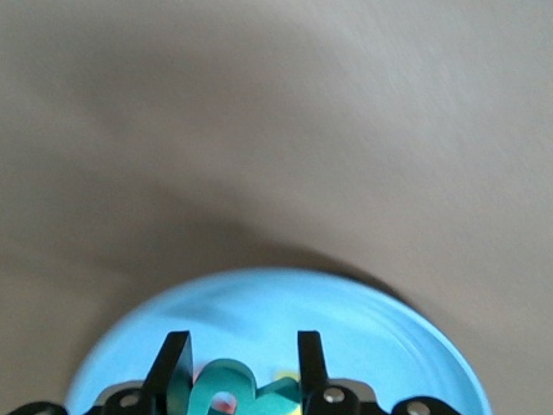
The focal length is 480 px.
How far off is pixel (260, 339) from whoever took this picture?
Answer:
~228 millimetres
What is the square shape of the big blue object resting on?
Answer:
It's round, not square; it's on a greyish-beige surface.
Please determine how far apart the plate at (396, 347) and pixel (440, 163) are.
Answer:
~88 millimetres
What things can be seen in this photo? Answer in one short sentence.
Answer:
A round blue plate-like object, a curvy teal piece, bits of yellow and pink, and black gripper fingers are in view on a greyish-beige surface.
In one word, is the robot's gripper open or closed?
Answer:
Open
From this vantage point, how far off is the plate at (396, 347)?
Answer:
~228 millimetres
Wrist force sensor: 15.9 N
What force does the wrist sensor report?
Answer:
15.9 N
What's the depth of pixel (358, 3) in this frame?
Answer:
~187 millimetres
